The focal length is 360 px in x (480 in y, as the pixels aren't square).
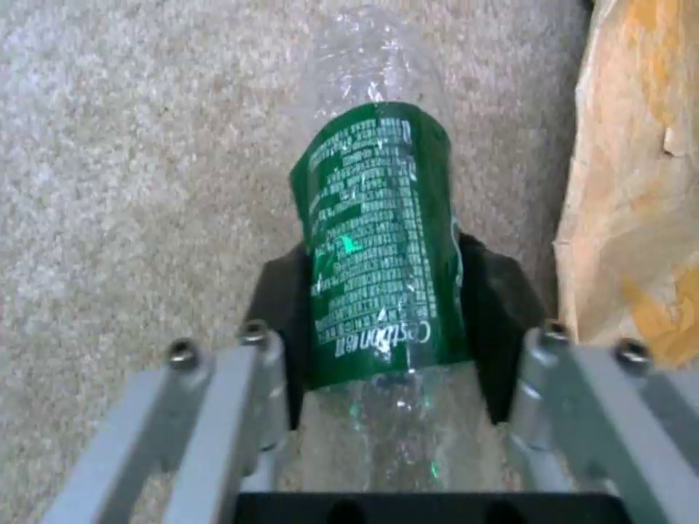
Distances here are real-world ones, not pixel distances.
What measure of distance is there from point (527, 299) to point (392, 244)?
36 millimetres

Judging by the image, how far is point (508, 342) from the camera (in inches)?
3.34

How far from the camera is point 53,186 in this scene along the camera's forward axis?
0.155 meters

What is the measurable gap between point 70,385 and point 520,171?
20.1 centimetres

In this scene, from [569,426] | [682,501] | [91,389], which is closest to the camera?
[682,501]

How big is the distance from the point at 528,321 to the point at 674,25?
0.109 m

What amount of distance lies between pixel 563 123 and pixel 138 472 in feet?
0.632

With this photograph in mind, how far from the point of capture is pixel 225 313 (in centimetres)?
14.1

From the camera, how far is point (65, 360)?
13.9cm

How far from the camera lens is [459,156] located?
0.167m

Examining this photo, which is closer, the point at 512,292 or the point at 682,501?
the point at 682,501

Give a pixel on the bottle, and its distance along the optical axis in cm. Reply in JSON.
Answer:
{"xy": [378, 240], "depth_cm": 9.4}

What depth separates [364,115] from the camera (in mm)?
100

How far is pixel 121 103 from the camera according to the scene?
0.535 feet

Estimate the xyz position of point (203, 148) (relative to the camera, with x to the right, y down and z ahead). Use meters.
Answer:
(-0.066, -0.038, 0.157)

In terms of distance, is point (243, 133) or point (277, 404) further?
point (243, 133)

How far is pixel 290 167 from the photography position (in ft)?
0.506

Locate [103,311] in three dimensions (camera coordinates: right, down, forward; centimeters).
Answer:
(-10.0, 1.5, 14.3)
